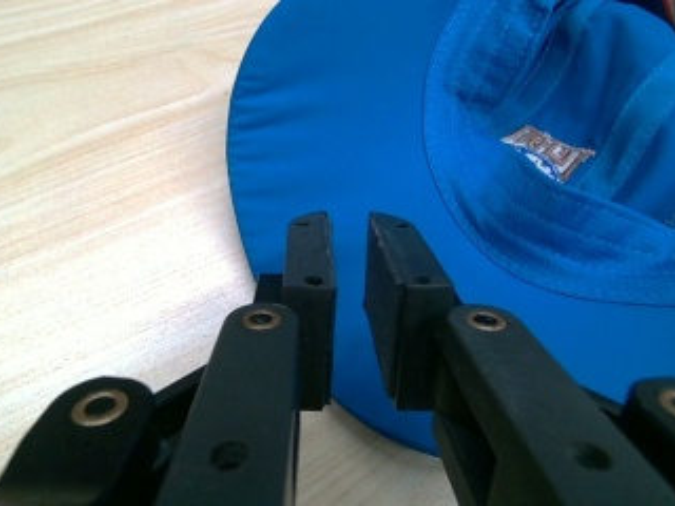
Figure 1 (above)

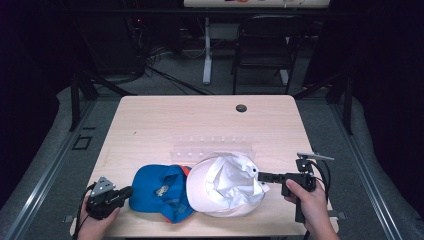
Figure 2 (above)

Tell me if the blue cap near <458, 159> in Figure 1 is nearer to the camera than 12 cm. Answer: no
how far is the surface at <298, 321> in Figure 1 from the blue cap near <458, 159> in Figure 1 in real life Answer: Approximately 10.9 cm.
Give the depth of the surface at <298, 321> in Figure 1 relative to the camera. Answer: 7.4 cm or so.
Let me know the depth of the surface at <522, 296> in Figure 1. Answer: Maybe 13.7 cm.
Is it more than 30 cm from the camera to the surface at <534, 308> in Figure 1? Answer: no
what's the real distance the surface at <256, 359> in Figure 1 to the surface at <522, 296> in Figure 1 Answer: Close to 9.8 cm.
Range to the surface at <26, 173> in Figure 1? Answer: It's 15.5 cm away.
